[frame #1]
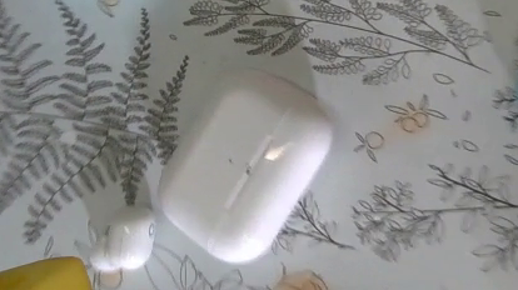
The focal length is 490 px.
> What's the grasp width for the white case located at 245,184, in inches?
1.7 in
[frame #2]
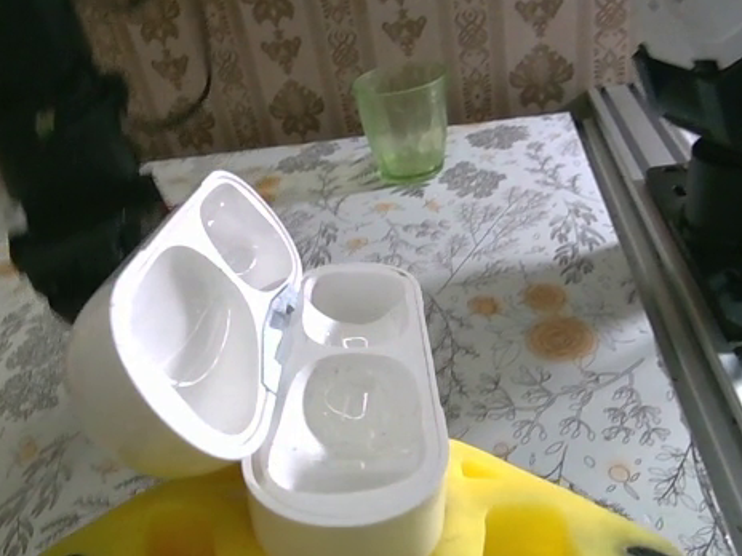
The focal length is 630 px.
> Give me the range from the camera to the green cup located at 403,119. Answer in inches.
21.0 in
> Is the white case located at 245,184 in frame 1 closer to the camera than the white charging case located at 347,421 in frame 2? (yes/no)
No
